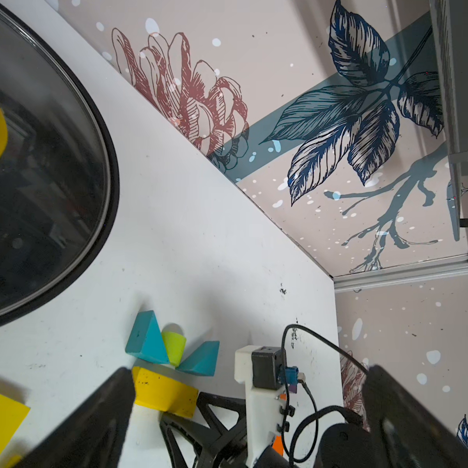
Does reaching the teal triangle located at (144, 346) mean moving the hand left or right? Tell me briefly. Confirmed: left.
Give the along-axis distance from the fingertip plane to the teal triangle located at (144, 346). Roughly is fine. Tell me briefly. 0.13 metres from the fingertips.
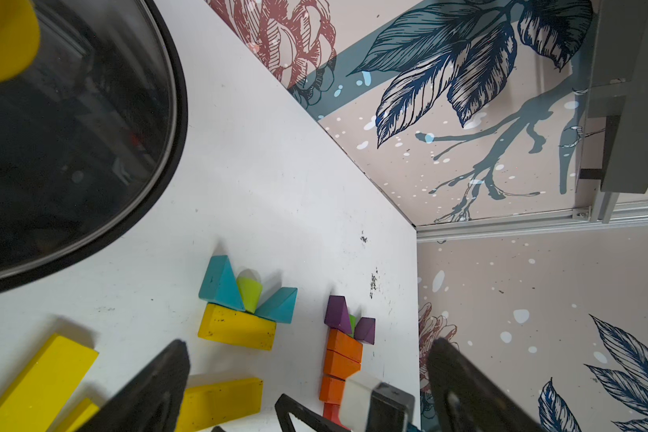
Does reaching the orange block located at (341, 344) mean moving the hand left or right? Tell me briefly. Confirmed: right.
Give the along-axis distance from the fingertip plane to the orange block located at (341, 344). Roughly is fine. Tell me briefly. 0.22 metres from the fingertips.
